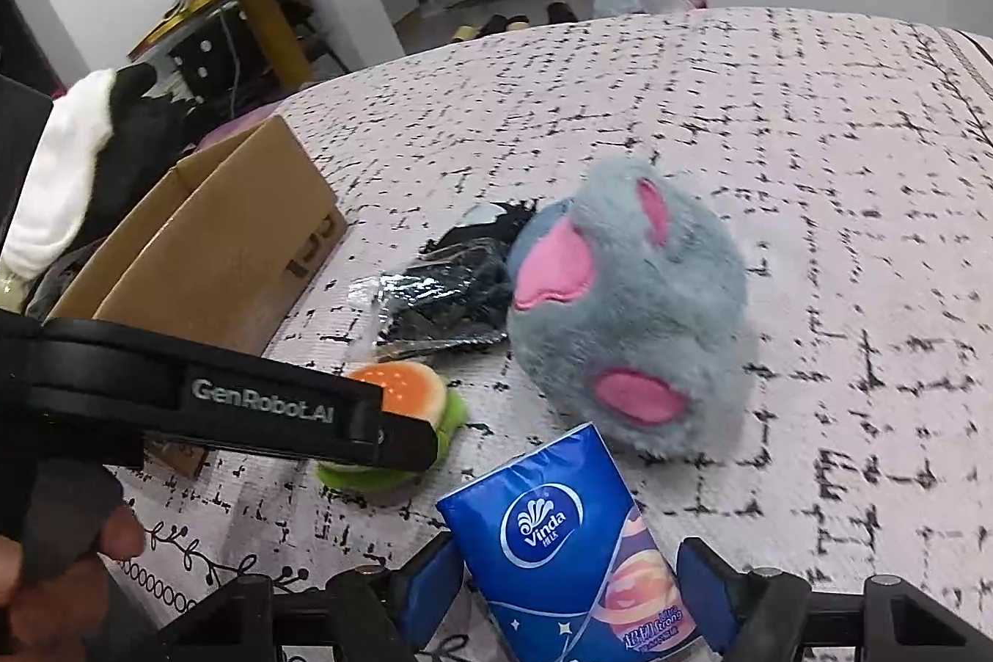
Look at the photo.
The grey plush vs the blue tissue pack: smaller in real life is the blue tissue pack.
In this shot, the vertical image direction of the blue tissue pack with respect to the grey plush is down.
